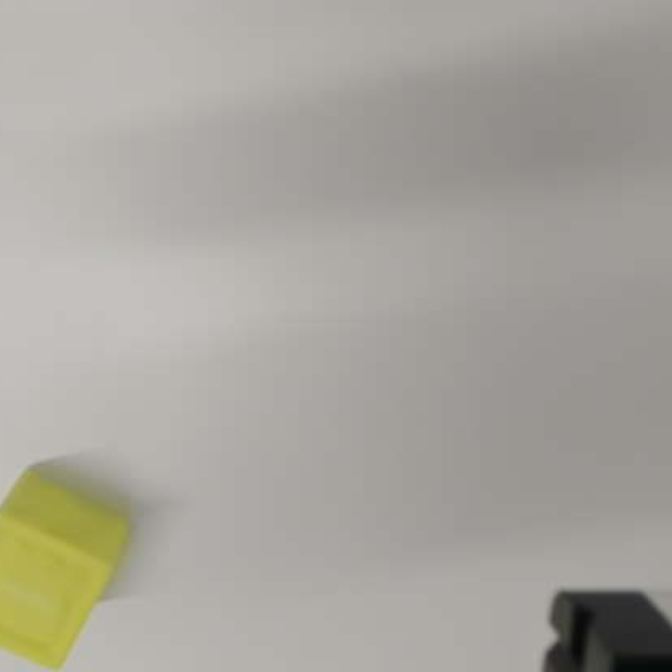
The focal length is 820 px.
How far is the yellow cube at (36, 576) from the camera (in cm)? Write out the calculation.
Real size ≈ 7.9 cm
Opposite edges: (1, 647), (80, 489)
Apparent size = √((80 − 1)² + (647 − 489)²) = 177 px
Distance = focal length × real size ÷ apparent size = 820 × 7.9 ÷ 177 = 36.6 cm
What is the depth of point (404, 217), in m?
0.356
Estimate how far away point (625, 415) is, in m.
0.375
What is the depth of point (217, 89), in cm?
34.4
